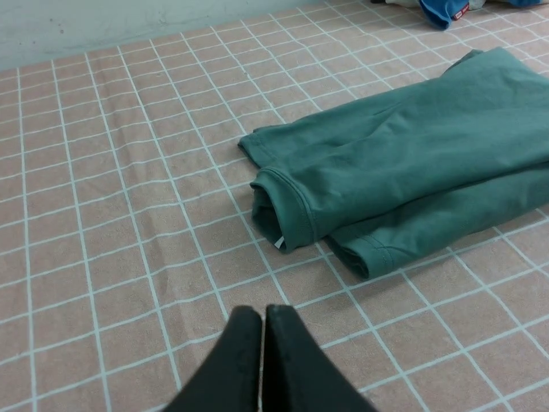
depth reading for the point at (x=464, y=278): 40.7 cm
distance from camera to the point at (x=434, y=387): 34.1 cm
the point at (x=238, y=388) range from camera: 7.9 cm
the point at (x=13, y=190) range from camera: 51.5 cm
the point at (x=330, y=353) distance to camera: 36.2 cm
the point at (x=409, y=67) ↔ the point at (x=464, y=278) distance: 34.6 cm
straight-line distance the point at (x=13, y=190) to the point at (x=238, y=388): 50.8 cm
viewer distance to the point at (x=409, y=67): 66.4 cm
